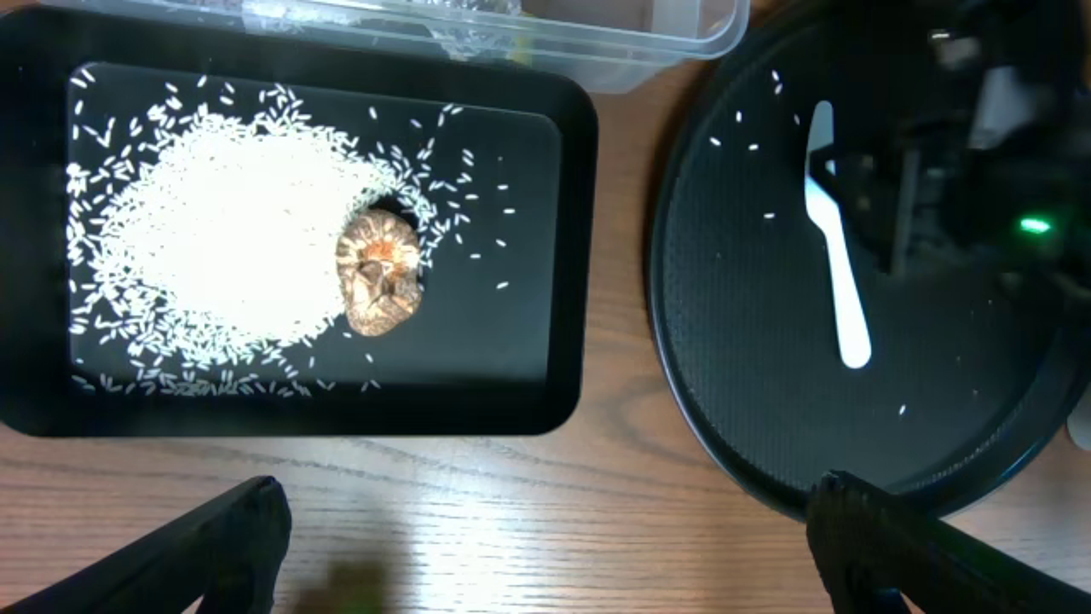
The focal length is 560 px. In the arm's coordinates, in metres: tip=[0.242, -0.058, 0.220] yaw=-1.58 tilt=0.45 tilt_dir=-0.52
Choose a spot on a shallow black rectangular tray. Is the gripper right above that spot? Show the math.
Shallow black rectangular tray: at (479, 364)
Going straight down, the gripper lands at: (456, 338)
Gap right in the image ≈ 0.013 m
Gap up in the image ≈ -0.015 m
Image right, in the arm's axes = (cos(yaw), sin(yaw)) = (cos(-1.58), sin(-1.58)) = (-0.009, -1.000)
Image up, in the arm's axes = (-sin(yaw), cos(yaw)) = (1.000, -0.009)
Move = gap right × image right + gap up × image up = 0.013 × (-0.009, -1.000) + (-0.015) × (1.000, -0.009) = (-0.015, -0.013) m
Goal = tip + move = (0.242, -0.058) + (-0.015, -0.013) = (0.227, -0.071) m
Distance to move = √((-0.015)² + (-0.013)²) = 0.01985 m
Lined up (within 0.02 m)? 0.01985 < 0.02, so yes
